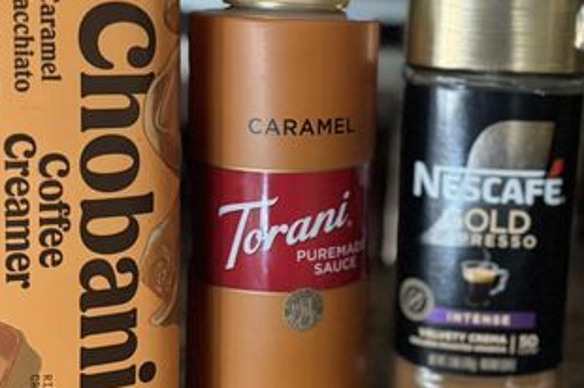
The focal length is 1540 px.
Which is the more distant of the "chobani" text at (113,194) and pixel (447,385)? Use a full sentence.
In terms of distance to the camera, between the "chobani" text at (113,194) and pixel (447,385) the larger belongs to pixel (447,385).
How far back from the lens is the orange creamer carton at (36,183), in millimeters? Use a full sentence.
The camera sees the orange creamer carton at (36,183) at a depth of 429 mm.
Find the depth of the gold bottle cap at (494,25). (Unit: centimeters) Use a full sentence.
Looking through the camera, the gold bottle cap at (494,25) is about 48.8 cm away.
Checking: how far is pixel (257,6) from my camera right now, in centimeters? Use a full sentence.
The camera is separated from pixel (257,6) by 46.2 cm.
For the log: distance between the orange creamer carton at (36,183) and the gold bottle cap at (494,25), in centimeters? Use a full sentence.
A string stretched from the orange creamer carton at (36,183) to the gold bottle cap at (494,25) would measure 15.2 cm.
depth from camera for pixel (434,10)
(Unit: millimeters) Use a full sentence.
Looking through the camera, pixel (434,10) is about 494 mm away.
